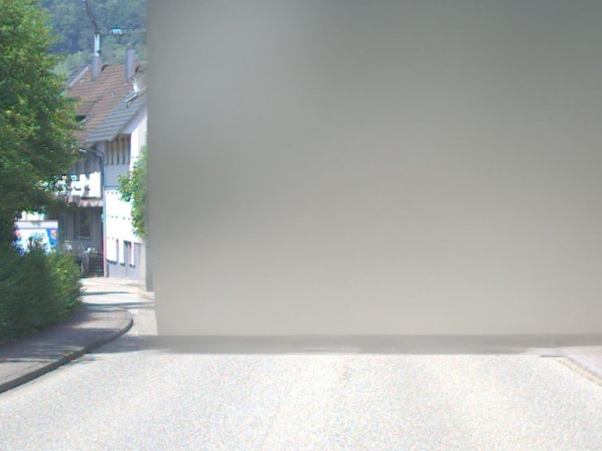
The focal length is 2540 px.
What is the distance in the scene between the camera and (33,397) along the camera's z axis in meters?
28.1

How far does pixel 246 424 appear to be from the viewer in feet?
73.1

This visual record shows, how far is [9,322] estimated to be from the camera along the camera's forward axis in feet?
125

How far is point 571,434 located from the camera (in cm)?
2091

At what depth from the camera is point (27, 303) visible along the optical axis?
39533 mm
